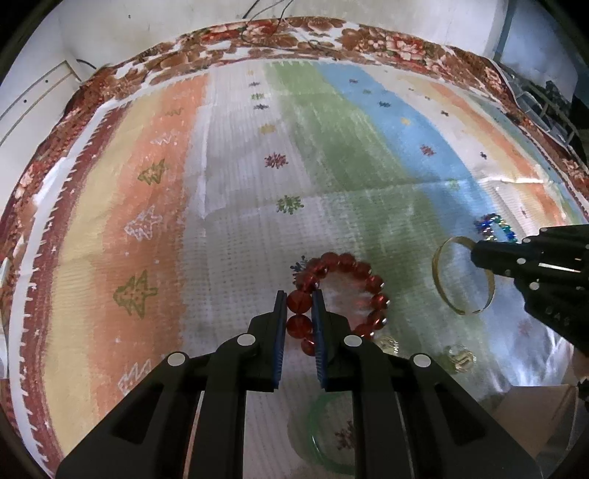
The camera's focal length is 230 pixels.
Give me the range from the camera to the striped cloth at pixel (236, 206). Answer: 17.9 centimeters
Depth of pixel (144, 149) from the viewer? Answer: 22.4 centimeters
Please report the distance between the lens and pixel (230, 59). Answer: 41.1 centimeters
